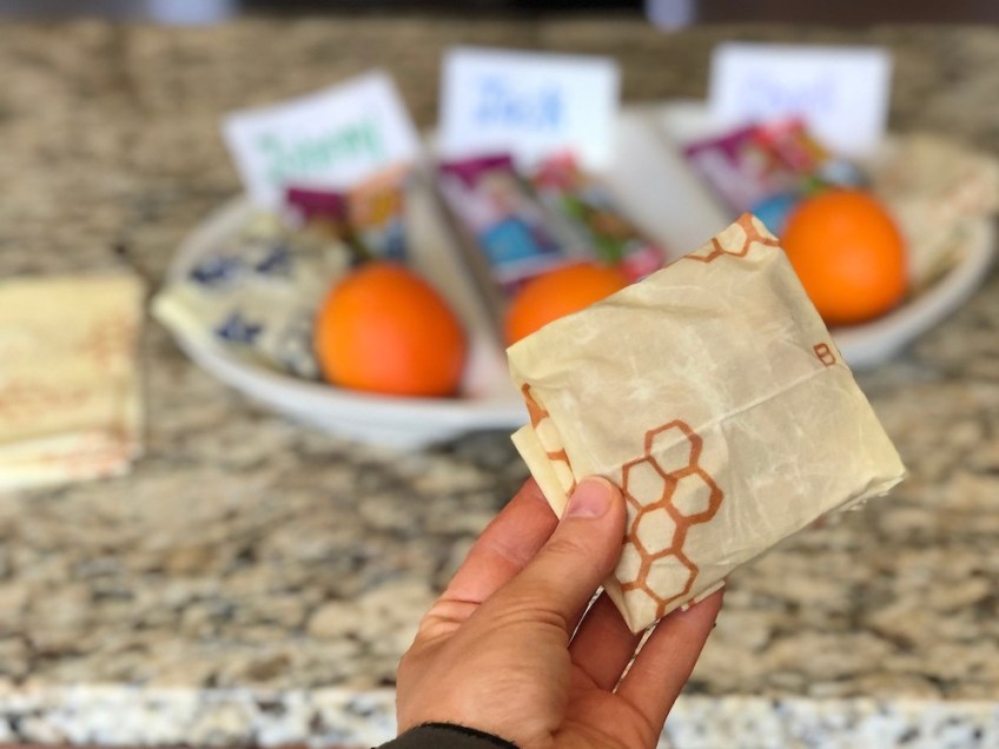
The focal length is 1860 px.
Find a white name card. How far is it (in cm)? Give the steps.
Position in the image: (321, 139)
Edges: (235, 158), (408, 117)
Span in the image = √((408 - 235)² + (158 - 117)²) = 178 px
True span ≈ 9.6 cm
Depth = focal length × true span / span in the image = 1860 × 9.6 / 178 = 100.3 cm
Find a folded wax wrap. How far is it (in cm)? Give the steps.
Position in the image: (699, 417)
Edges: (543, 486), (840, 356)
Span in the image = √((840 - 543)² + (486 - 356)²) = 324 px
True span ≈ 10.4 cm
Depth = focal length × true span / span in the image = 1860 × 10.4 / 324 = 59.7 cm
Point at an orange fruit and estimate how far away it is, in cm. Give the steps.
Position in the image: (389, 335)
Edges: (322, 305), (463, 366)
Span in the image = √((463 - 322)² + (366 - 305)²) = 154 px
True span ≈ 6.8 cm
Depth = focal length × true span / span in the image = 1860 × 6.8 / 154 = 82.1 cm
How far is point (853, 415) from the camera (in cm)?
60.5
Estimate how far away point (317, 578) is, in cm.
76.8
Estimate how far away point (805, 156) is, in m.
0.99
